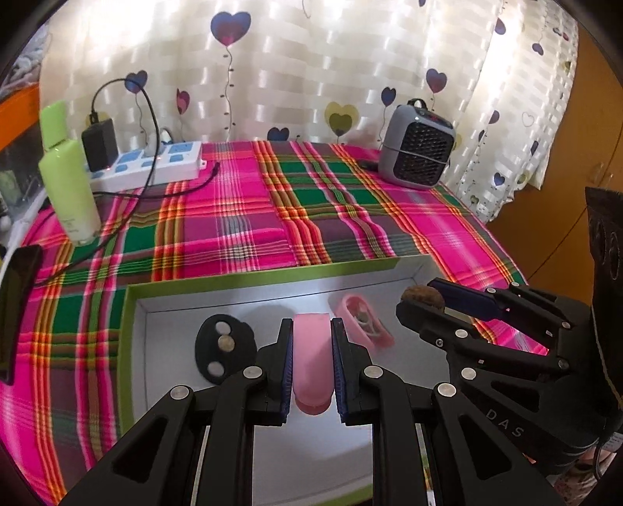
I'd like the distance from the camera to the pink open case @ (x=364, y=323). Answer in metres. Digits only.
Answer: 0.164
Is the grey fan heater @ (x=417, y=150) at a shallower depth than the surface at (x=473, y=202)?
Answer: yes
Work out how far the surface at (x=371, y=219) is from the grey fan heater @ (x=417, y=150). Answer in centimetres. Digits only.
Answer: 14.5
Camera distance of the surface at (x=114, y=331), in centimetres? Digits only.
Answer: 13.0
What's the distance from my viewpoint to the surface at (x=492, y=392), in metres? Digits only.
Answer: 0.063
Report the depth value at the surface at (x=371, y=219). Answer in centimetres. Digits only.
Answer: 27.5
